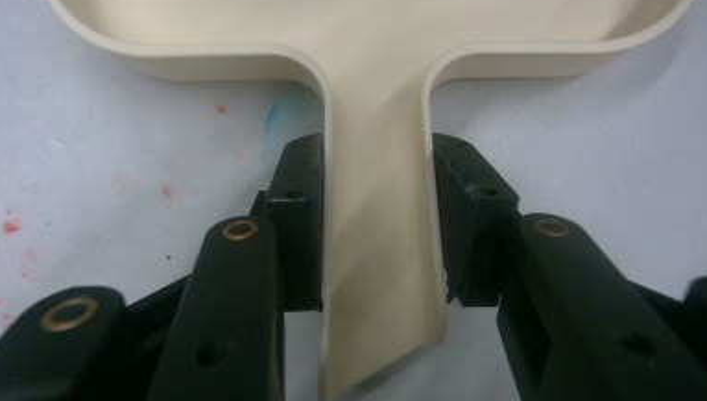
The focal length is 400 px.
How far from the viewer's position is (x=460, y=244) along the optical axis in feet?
0.250

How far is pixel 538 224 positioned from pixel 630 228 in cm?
6.6

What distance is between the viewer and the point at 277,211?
71mm

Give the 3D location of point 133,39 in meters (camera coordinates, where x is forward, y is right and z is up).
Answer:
(0.106, -0.059, 0.043)

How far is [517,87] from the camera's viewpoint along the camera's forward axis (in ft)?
0.397

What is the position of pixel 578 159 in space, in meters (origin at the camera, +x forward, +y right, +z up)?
(0.118, 0.067, 0.012)

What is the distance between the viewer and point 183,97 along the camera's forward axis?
0.122 meters

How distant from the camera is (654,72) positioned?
122 mm

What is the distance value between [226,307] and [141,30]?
91mm

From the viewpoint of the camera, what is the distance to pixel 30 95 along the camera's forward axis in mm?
122

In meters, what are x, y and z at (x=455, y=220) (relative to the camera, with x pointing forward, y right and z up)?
(0.079, 0.020, -0.004)

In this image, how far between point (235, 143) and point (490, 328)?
0.089 metres

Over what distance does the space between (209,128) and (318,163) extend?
0.051m

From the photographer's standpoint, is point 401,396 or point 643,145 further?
point 643,145

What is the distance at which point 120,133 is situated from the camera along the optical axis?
0.394ft

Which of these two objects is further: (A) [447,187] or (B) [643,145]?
(B) [643,145]

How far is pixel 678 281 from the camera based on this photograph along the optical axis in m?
0.112

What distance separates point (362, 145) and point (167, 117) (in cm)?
6.2

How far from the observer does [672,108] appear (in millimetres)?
120

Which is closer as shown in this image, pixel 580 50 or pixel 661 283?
pixel 580 50

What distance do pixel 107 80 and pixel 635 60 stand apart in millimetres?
163
